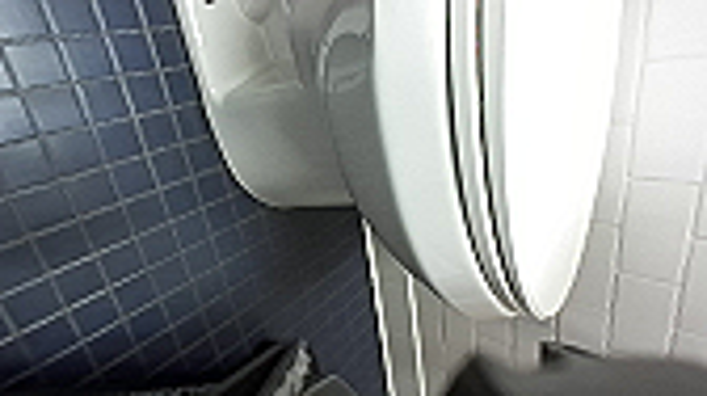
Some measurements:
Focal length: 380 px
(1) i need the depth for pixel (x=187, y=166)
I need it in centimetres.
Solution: About 56.5 centimetres from the camera.
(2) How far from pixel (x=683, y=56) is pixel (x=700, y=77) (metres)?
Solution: That's roughly 0.032 metres.
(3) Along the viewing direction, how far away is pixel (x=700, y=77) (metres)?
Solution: Around 0.451 metres.
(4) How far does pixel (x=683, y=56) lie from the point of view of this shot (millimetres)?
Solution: It's about 455 millimetres away.
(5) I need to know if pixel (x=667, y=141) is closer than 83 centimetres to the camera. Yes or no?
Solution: Yes
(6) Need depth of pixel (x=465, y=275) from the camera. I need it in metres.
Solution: Roughly 0.347 metres.
